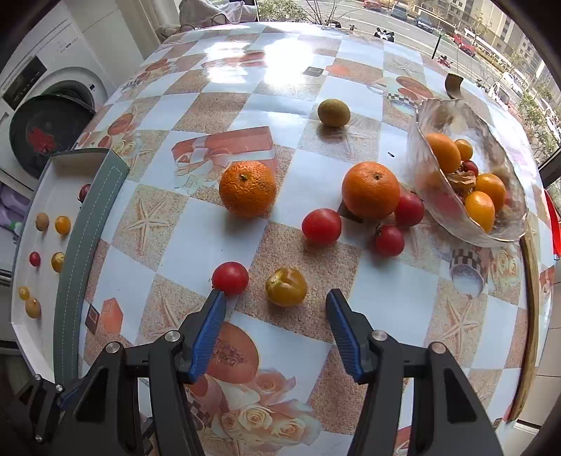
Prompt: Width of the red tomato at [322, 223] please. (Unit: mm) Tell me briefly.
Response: The breadth of the red tomato at [322, 223] is about 24 millimeters.

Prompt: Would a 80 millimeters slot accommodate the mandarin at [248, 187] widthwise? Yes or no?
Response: yes

